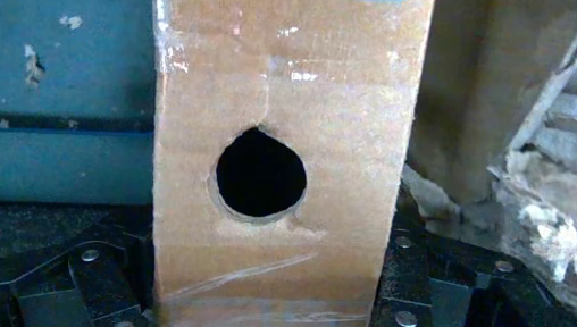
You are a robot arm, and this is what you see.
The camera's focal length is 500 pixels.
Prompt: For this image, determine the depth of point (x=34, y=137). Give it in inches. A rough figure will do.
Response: That's 9 in.

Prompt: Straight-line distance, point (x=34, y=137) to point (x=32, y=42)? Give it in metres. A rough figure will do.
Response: 0.05 m

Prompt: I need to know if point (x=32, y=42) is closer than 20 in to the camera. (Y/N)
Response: Y

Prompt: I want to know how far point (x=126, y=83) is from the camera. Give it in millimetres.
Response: Depth: 257 mm.

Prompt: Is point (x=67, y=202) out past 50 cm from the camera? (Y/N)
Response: N

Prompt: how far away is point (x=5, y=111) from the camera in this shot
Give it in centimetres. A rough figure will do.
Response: About 25 cm.

